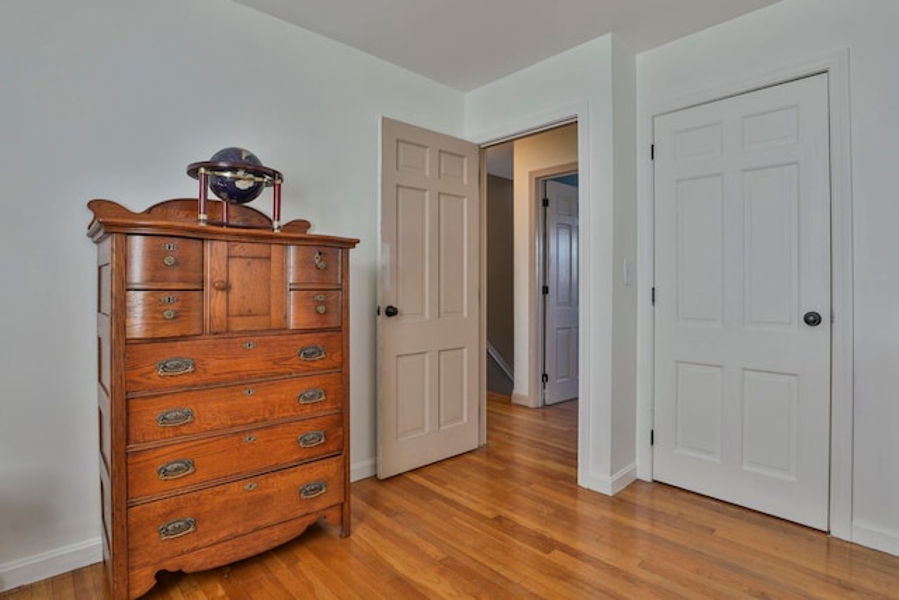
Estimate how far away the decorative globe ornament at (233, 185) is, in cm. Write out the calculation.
Opposite edges: (236, 147), (236, 203)
Actual size ≈ 22.4 cm
Size in the image = 203 − 147 = 56 px
Focal length ≈ 480 px
Distance = focal length × actual size ÷ size in the image = 480 × 22.4 ÷ 56 = 192.0 cm
